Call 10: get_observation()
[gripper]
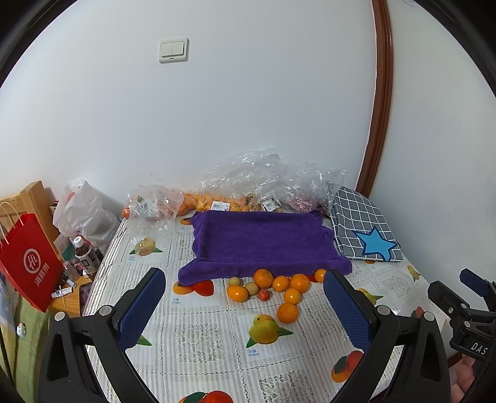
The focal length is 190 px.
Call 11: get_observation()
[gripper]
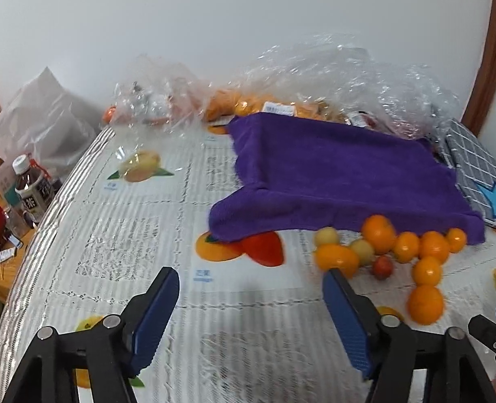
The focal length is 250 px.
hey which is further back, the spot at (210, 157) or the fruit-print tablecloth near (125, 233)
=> spot at (210, 157)
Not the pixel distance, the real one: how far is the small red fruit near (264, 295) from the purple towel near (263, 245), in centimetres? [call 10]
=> 16.3
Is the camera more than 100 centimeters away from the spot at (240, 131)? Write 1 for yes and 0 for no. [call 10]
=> 0
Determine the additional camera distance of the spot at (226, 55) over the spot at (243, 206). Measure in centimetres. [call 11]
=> 21.6
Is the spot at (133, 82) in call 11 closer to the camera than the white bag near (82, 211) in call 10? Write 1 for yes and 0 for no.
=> 1
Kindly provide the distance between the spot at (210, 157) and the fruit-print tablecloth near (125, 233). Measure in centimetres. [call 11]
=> 16.3
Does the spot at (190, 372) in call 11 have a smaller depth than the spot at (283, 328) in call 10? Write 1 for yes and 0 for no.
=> 1
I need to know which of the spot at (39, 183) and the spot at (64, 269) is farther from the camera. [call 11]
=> spot at (39, 183)
